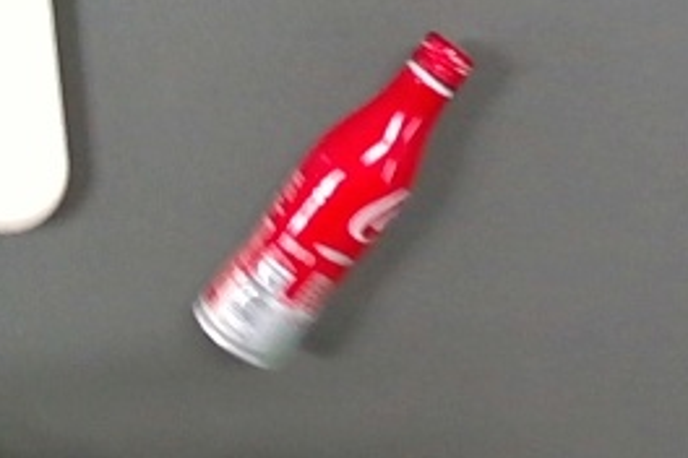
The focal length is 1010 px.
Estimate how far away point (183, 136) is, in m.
0.519
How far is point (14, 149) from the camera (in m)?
0.516
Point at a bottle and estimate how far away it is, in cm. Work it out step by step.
Location: (342, 196)
Endpoints: (225, 349), (459, 47)
Size in pixels = sqrt((459 - 225)^2 + (349 - 47)^2) = 382 px
True size: about 18.5 cm
Depth = focal length * true size / size in pixels = 1010 * 18.5 / 382 = 48.9 cm
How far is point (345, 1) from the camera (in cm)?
50.7
